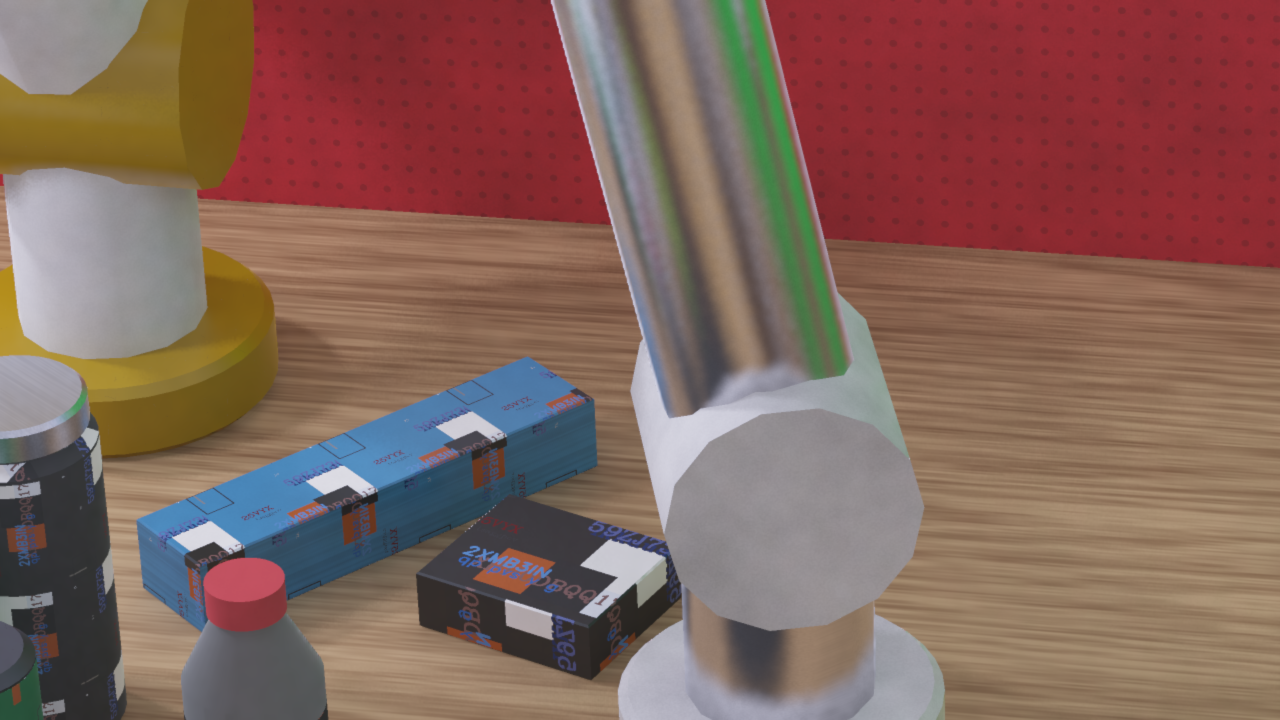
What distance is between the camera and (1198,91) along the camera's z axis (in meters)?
2.338

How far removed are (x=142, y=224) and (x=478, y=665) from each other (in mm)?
267

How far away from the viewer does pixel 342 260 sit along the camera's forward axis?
95.03 inches

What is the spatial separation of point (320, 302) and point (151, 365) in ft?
0.439

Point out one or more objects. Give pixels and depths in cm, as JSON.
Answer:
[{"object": "box", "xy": [548, 586], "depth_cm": 212.0}]

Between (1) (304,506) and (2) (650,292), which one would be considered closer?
(2) (650,292)

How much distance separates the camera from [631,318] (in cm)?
235.8

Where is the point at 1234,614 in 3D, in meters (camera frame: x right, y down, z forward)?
(0.243, 0.104, 2.132)

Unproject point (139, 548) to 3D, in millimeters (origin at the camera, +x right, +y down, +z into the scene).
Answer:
(-208, 78, 2168)

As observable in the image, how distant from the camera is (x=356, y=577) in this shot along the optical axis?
2181mm

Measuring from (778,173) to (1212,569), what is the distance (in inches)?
14.13

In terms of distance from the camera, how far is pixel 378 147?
2437 mm

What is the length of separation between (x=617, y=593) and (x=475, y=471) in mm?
119

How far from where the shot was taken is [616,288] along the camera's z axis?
7.814ft

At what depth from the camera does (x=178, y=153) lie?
220.0 cm

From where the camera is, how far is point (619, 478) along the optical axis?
7.351 ft

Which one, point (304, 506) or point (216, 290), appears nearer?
point (304, 506)

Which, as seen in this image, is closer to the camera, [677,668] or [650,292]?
[650,292]
